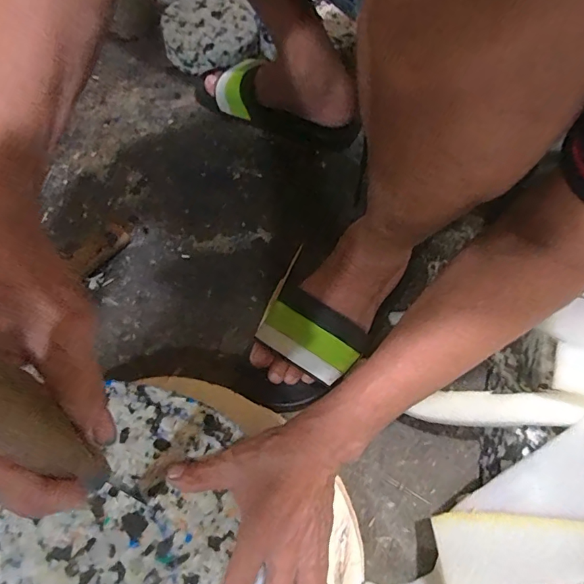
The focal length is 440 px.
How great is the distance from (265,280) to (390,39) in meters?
0.415

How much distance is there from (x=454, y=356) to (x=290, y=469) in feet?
0.468

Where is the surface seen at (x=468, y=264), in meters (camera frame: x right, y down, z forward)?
(0.125, -0.019, 0.322)

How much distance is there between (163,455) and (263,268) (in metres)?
0.281

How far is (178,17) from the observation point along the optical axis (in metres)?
0.760

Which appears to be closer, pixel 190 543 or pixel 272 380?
pixel 190 543

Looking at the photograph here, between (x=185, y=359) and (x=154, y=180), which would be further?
(x=154, y=180)

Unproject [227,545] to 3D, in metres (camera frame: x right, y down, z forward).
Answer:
(-0.050, 0.195, 0.325)

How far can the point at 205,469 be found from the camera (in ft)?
1.085

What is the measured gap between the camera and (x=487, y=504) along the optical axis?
39.0cm

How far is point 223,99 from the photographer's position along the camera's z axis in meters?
0.667

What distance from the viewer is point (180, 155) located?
2.145ft

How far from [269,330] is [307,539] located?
0.711ft

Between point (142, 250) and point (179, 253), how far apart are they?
4.7cm

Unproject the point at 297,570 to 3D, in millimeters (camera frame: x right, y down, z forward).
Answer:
(4, 201, 306)

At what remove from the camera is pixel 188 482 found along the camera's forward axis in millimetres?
329

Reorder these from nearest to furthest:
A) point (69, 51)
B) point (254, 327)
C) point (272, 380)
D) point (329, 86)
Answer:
point (69, 51) < point (272, 380) < point (254, 327) < point (329, 86)

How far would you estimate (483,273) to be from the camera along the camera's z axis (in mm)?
312

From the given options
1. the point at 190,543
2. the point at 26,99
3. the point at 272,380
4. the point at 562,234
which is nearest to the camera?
the point at 26,99

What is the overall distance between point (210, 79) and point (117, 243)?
309 mm

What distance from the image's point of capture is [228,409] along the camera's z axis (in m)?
0.422

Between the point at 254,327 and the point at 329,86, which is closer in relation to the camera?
the point at 254,327

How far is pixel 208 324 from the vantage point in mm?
523
